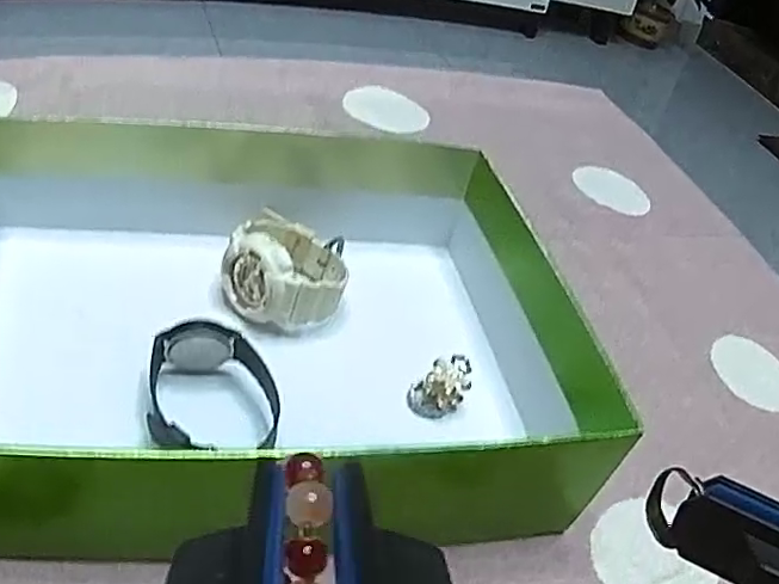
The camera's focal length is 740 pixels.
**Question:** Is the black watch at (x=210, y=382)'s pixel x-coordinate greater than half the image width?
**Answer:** no

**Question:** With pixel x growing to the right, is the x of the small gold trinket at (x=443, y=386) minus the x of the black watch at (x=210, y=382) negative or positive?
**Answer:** positive

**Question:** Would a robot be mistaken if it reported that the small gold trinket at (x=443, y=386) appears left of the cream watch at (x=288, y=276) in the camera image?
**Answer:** yes

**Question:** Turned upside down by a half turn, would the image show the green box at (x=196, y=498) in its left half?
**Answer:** no

